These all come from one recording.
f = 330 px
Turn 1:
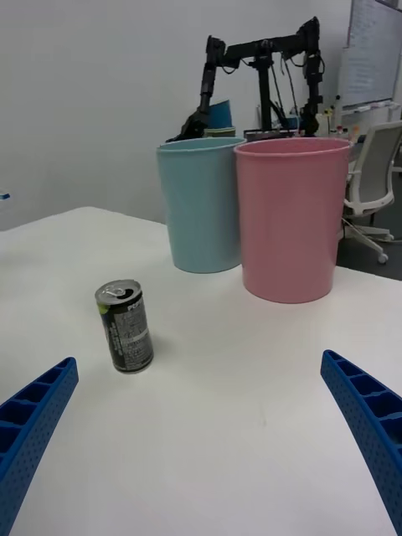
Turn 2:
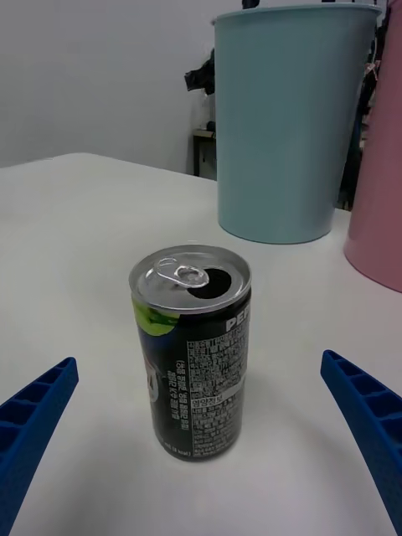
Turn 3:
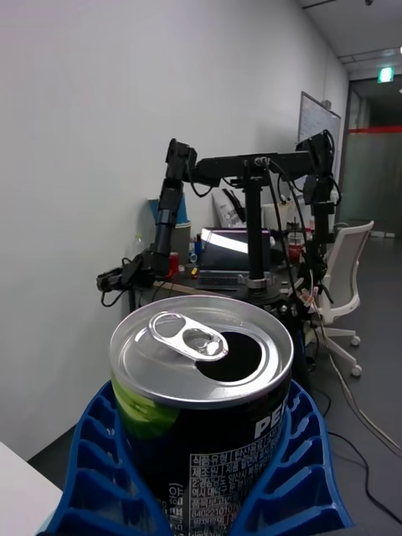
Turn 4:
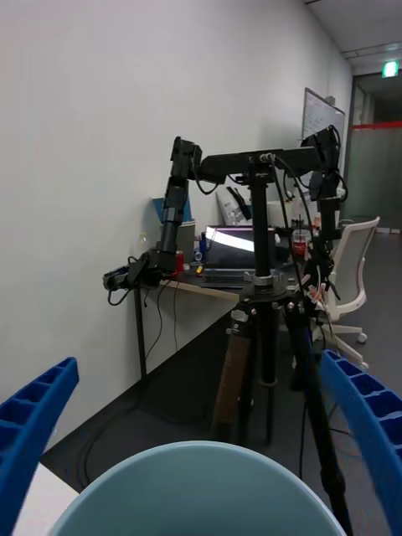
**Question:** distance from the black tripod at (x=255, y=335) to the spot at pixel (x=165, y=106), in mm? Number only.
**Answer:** 1518

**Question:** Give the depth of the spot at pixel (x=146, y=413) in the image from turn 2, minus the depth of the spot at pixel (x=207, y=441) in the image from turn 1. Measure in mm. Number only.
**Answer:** -111

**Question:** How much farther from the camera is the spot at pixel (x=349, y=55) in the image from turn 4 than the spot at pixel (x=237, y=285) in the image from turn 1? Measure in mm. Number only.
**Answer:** 4268

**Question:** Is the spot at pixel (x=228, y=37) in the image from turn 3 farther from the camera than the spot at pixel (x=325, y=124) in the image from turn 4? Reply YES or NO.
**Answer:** NO

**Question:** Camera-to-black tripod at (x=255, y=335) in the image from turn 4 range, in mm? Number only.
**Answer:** 698

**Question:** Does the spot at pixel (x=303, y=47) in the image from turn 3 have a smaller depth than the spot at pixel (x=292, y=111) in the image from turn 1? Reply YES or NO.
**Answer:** NO

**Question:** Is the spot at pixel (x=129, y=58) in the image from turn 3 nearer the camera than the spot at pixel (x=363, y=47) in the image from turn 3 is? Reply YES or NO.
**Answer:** YES

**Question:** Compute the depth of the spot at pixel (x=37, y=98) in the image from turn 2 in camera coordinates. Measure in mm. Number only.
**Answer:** 1201

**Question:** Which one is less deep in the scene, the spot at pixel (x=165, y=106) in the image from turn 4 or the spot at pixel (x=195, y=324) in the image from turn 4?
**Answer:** spot at pixel (x=165, y=106) in the image from turn 4

